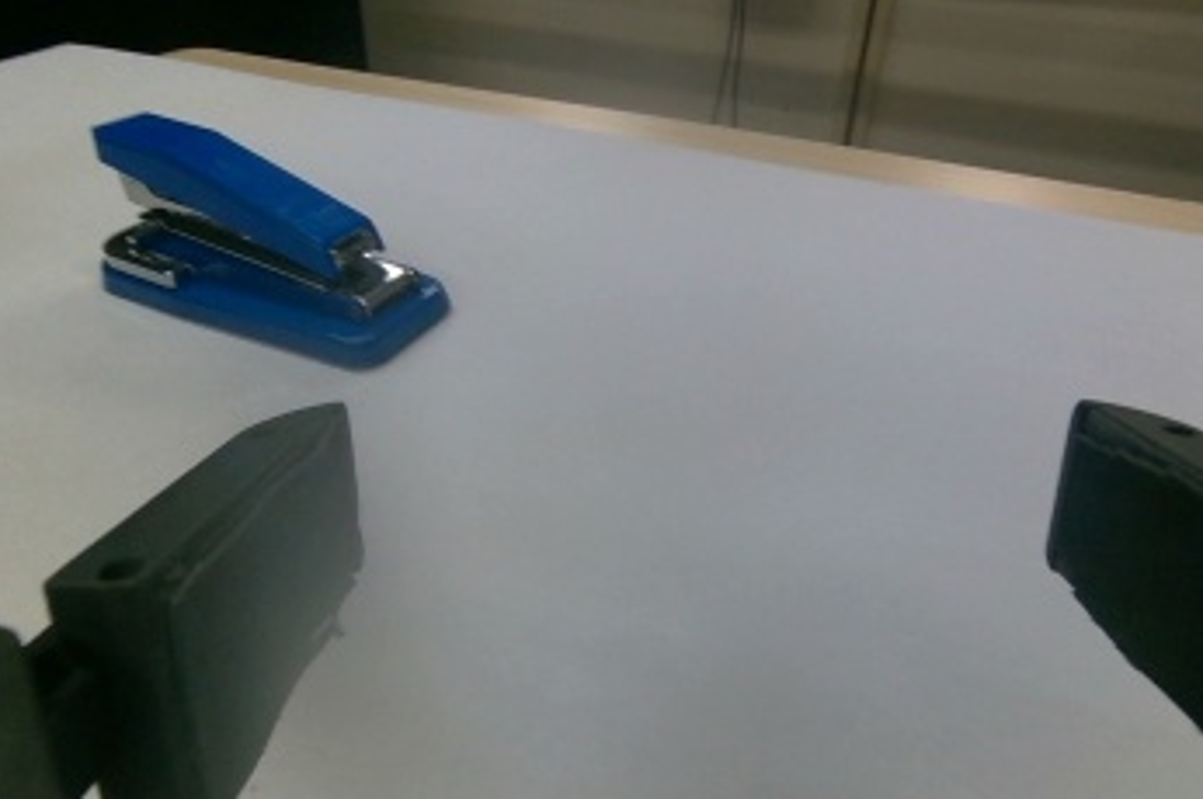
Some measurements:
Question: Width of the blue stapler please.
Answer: 5.7 cm

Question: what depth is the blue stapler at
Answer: 26.1 cm

